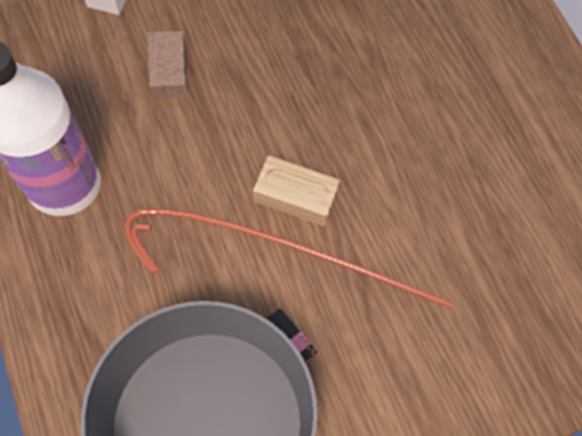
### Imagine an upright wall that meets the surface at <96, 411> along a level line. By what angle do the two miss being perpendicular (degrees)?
~88°.

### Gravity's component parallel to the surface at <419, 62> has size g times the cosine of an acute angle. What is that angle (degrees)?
~90°.

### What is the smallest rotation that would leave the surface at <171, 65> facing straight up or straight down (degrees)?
~0°.

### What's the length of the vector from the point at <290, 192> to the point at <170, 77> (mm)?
~171 mm.

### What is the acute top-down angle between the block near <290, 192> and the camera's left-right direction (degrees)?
~20°.

